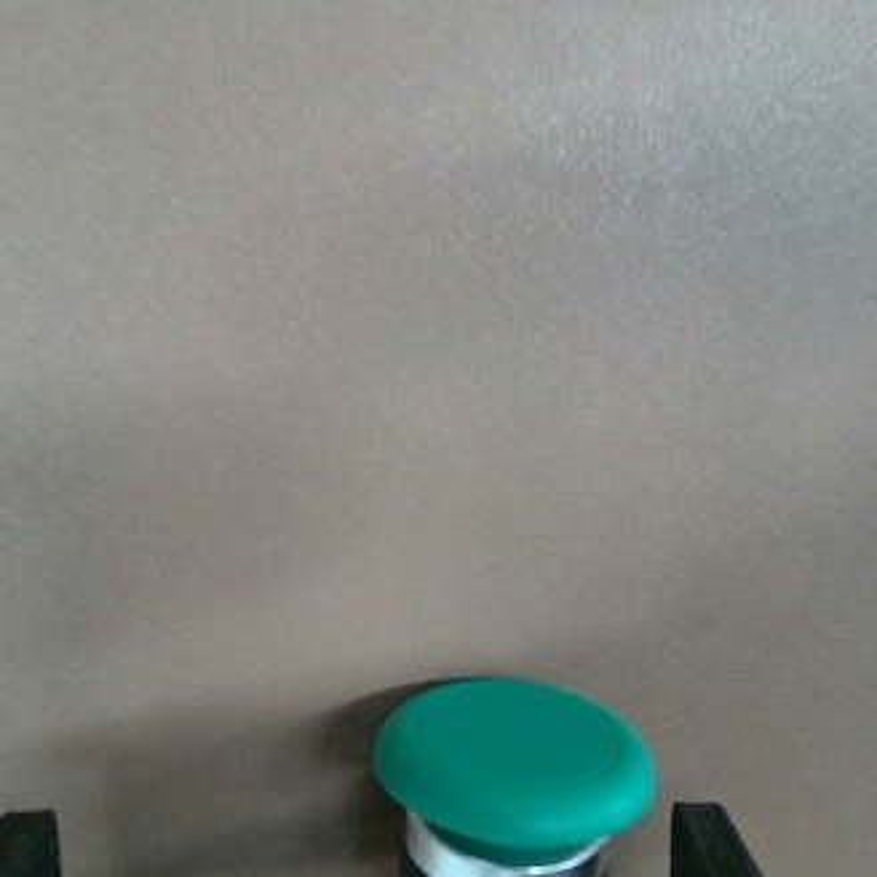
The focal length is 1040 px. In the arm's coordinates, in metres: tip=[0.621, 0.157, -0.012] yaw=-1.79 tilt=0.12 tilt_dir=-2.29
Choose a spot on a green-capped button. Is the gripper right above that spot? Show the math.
Green-capped button: at (525, 774)
Going straight down, the gripper lands at: (371, 831)
Gap right in the picture ≈ 0.020 m
Gap up in the picture ≈ 0.020 m
Picture right, in the arm's axes = (cos(yaw), sin(yaw)) = (cos(-1.79), sin(-1.79)) = (-0.217, -0.976)
Picture up, in the arm's axes = (-sin(yaw), cos(yaw)) = (0.976, -0.217)
Move = gap right * picture right + gap up * picture up = 0.020 * (-0.217, -0.976) + 0.020 * (0.976, -0.217) = (0.015, -0.024) m
Target = tip + move = (0.621, 0.157) + (0.015, -0.024) = (0.636, 0.133) m
Distance to move = sqrt(0.015^2 + (-0.024)^2) = 0.028 m
Lined up (within 0.02 m)? 0.028 >= 0.02, so no
